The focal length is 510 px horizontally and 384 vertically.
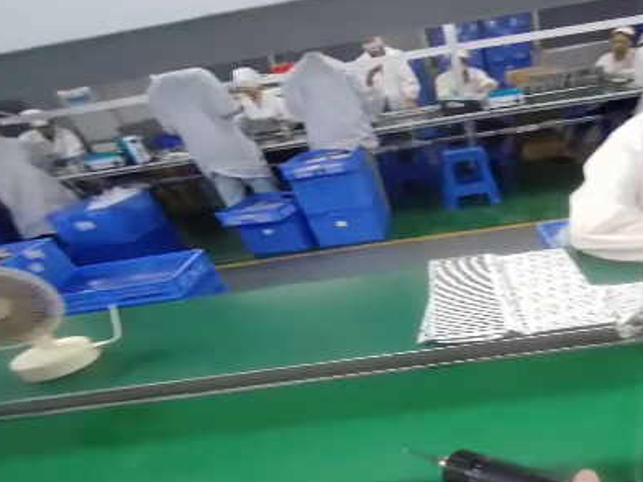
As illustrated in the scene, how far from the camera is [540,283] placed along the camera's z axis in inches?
29.93

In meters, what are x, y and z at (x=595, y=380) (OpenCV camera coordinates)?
(0.305, 0.202, 0.498)

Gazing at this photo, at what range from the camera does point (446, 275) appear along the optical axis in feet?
2.832

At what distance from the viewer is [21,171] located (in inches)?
181.53

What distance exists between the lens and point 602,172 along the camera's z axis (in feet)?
2.773

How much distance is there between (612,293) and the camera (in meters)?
0.675

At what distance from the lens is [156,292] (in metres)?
2.422

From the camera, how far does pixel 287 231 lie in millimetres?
3693

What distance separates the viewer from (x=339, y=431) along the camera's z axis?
53.0 centimetres

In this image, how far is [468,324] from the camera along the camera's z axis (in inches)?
26.66

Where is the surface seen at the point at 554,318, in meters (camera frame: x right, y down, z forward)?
(0.317, 0.133, 0.643)
